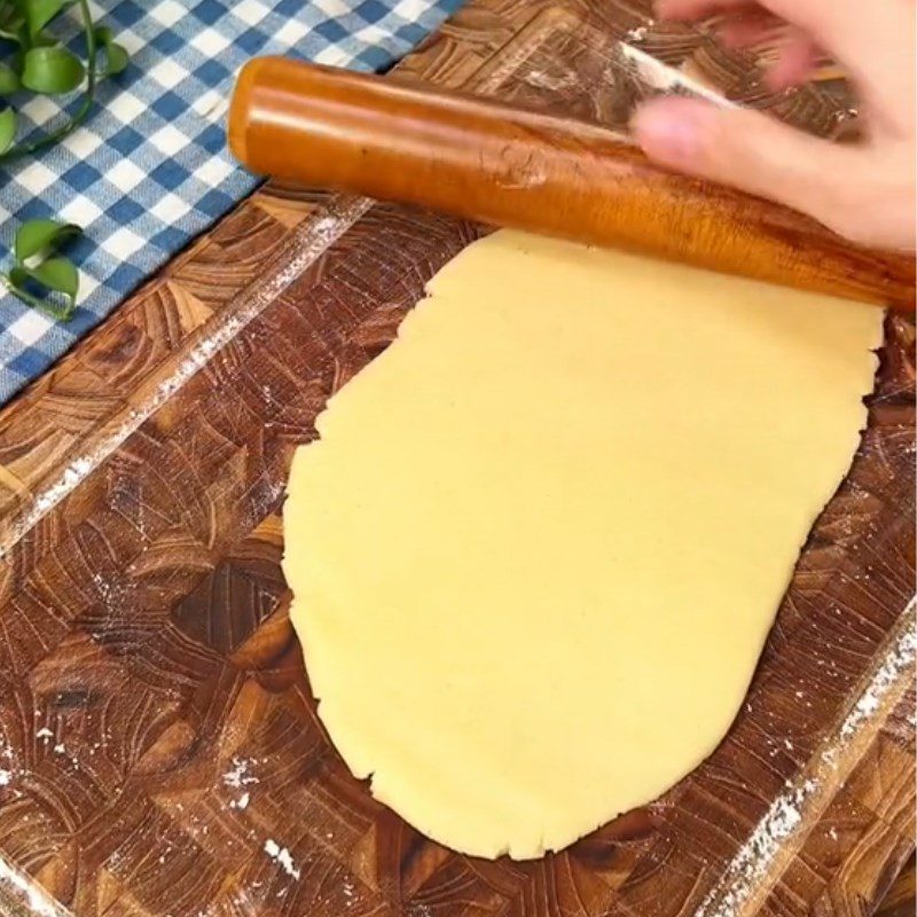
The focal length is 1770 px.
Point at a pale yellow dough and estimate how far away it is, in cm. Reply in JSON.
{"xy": [564, 530], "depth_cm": 58.9}
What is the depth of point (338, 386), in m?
0.63
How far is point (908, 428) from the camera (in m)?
0.62
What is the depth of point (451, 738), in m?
0.56
